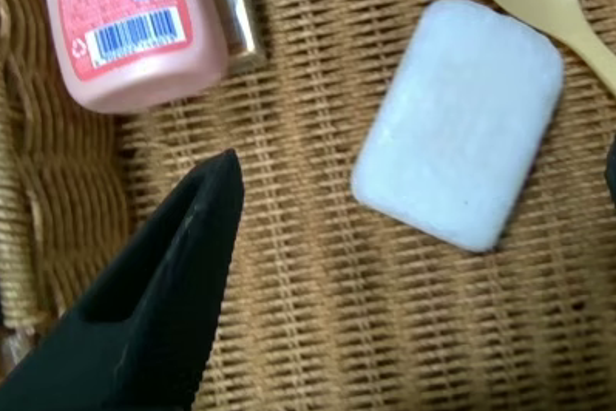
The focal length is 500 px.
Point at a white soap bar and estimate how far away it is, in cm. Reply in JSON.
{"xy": [446, 156], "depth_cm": 17.8}
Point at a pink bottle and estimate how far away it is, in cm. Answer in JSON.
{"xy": [132, 6], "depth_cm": 15.7}
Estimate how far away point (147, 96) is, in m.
0.173
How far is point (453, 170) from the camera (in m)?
0.179
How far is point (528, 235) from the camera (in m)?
0.205
